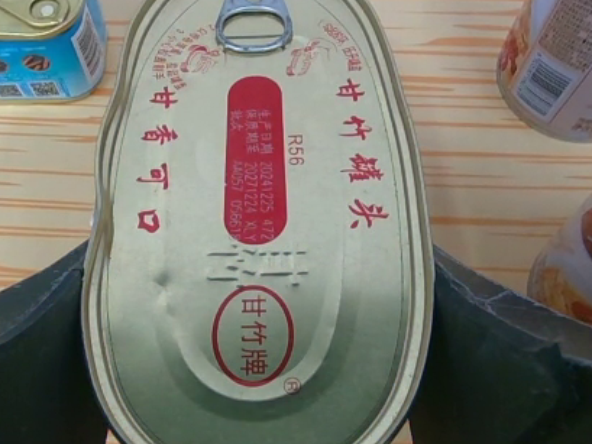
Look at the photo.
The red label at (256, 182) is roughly 0.012 metres across.
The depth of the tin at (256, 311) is 0.102 metres.
